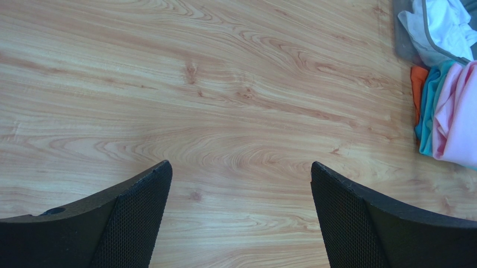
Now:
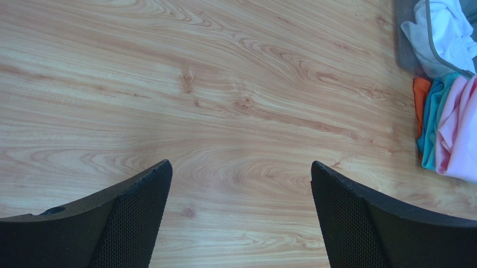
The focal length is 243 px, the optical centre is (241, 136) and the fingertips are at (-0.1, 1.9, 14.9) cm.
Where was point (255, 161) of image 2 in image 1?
[257, 148]
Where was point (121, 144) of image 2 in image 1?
[131, 133]
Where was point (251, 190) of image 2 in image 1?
[254, 175]
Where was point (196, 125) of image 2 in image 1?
[200, 115]
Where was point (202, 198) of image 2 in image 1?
[208, 183]
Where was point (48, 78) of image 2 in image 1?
[62, 72]
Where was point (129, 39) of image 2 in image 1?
[135, 33]
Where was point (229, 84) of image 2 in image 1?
[231, 75]
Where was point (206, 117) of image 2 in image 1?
[209, 106]
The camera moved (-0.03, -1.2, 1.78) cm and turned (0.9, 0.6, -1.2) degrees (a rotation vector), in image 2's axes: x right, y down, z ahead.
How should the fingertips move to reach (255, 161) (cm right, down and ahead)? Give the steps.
In image 1: (257, 148)
Lens distortion: small
Without the rotation = (257, 148) rotated by (-0.9, -0.6, 1.2) degrees = (254, 152)
Parallax in y = 152 - 161 = -9 px, too small to triangulate
Depth by eye ~ 35.1 cm
Right of the camera = (x - centre x) * depth / focal length = (255 - 241) * 35.1 / 243 = 2.0 cm
Down from the camera = (y - centre y) * depth / focal length = (161 - 136) * 35.1 / 243 = 3.6 cm
Offset = (right, down, depth) - fingertips = (2.0, 3.6, 35.1) - (-0.1, 1.9, 14.9) = (2.1, 1.7, 20.2) cm
If I closed now, would that point be between the fingertips? no
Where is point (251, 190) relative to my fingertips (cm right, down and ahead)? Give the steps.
In image 1: (254, 175)
Lens distortion: small
Without the rotation = (254, 175) rotated by (-0.9, -0.6, 1.2) degrees = (251, 179)
Parallax in y = 179 - 190 = -11 px
Pixels from centre = 179 - 136 = 43 px
Depth = (focal length * move down - pixels from centre * move ahead) / parallax = (243 * (-1.2) - 43 * 1.78) / (-11) = (-291.6 - 76.54) / (-11) = -368.14 / (-11) = 33.5 cm
Right of the camera = (x - centre x) * depth / focal length = (251 - 241) * 33.5 / 243 = 1.4 cm
Down from the camera = (y - centre y) * depth / focal length = (190 - 136) * 33.5 / 243 = 7.4 cm
Offset = (right, down, depth) - fingertips = (1.4, 7.4, 33.5) - (-0.1, 1.9, 14.9) = (1.5, 5.5, 18.6) cm
If I closed now, would that point be between the fingertips? no
